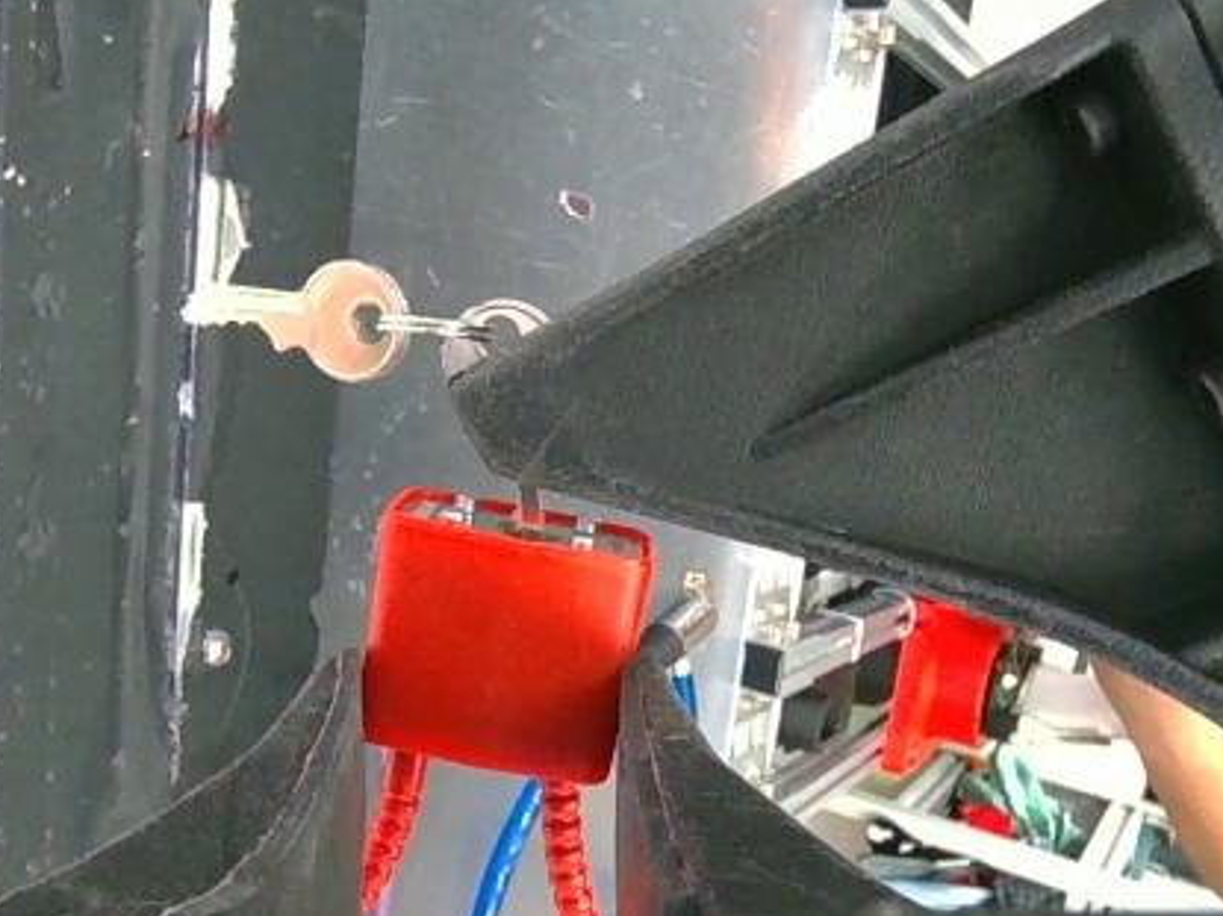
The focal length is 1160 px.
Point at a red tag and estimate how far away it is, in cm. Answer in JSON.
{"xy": [502, 619], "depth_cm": 13.8}
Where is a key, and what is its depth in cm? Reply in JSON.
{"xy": [346, 313], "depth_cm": 13.6}
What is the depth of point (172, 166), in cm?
32.7
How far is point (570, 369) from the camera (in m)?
0.13
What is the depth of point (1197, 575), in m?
0.12
